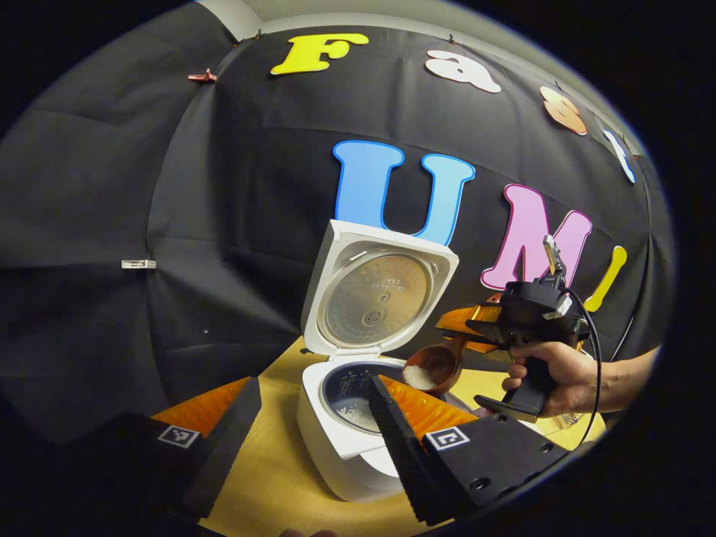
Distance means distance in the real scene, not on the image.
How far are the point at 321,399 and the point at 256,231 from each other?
492 mm

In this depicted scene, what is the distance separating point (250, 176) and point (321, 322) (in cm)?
47.0

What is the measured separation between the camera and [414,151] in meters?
0.485

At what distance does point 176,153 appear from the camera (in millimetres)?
445

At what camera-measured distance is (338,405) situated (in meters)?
0.383

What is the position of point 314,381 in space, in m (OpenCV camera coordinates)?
(-0.059, 0.192, 0.317)

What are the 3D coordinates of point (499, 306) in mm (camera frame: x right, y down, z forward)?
(175, 49, 252)

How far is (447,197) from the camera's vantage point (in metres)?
0.505

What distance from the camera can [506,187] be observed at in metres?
0.475

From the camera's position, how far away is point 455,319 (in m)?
0.301

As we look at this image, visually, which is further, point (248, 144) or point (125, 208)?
point (248, 144)

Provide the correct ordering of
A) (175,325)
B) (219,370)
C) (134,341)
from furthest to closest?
(219,370) → (175,325) → (134,341)

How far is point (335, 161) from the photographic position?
0.506 metres

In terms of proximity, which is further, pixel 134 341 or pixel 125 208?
pixel 134 341

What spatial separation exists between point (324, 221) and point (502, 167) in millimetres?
481

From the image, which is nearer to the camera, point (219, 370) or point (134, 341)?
point (134, 341)

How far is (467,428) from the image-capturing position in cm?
6.7

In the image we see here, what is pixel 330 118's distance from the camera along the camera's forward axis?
474mm

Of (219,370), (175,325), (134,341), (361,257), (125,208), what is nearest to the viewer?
(361,257)

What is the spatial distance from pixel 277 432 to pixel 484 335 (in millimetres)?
373

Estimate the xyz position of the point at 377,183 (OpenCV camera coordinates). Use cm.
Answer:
(4.9, -21.7, 51.3)

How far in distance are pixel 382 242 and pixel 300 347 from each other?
1.637 feet

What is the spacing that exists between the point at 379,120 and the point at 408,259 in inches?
15.89
